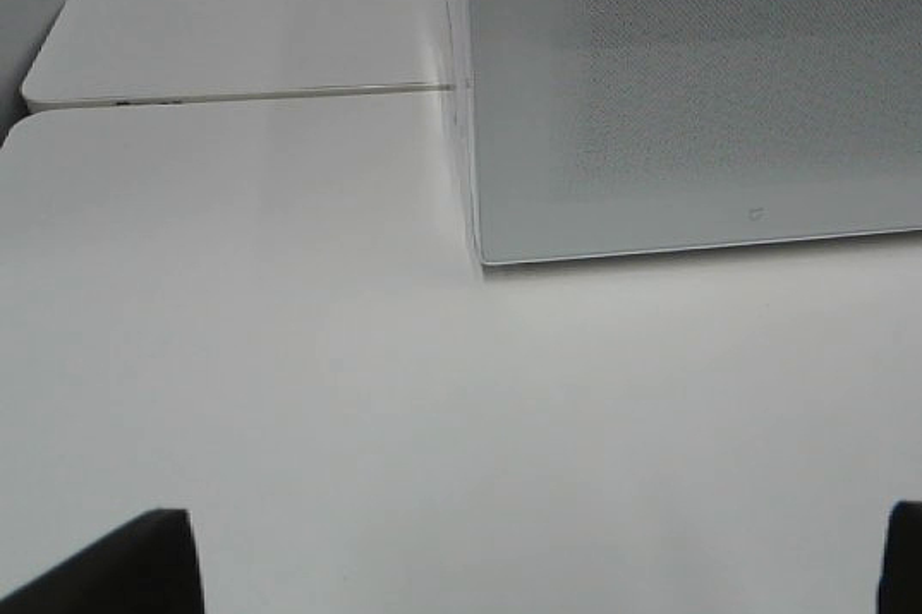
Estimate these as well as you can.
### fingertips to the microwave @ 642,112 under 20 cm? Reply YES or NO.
NO

